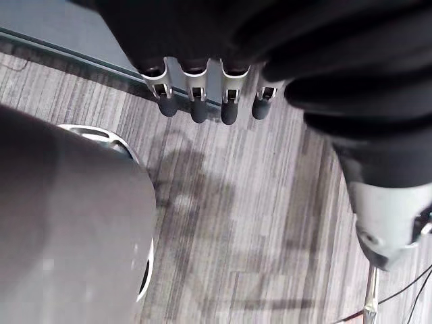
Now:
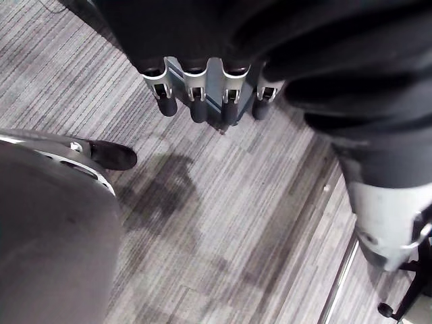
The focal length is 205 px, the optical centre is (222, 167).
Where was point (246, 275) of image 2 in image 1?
[288, 243]
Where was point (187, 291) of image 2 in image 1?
[238, 274]
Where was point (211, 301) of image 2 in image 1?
[263, 276]
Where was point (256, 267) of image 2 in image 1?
[294, 232]
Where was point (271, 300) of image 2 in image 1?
[319, 257]
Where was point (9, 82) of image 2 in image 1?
hidden
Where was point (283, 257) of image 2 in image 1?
[317, 215]
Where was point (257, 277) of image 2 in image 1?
[298, 240]
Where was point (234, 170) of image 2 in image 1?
[241, 151]
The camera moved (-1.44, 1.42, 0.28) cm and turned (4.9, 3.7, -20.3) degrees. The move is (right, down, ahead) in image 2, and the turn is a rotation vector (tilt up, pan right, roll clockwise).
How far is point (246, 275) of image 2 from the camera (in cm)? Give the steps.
Match in image 1: (288, 243)
Lens distortion: small
Without the rotation = (288, 243) rotated by (-4.9, -3.7, 20.3) degrees = (242, 279)
Disparity in x = 242 - 246 = -4 px, too small to triangulate
Depth by eye ~ 69.6 cm
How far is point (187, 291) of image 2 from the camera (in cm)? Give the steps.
Match in image 1: (238, 274)
Lens distortion: small
Without the rotation = (238, 274) rotated by (-4.9, -3.7, 20.3) degrees = (182, 294)
Disparity in x = 182 - 187 = -5 px, too small to triangulate
Depth by eye ~ 62.0 cm
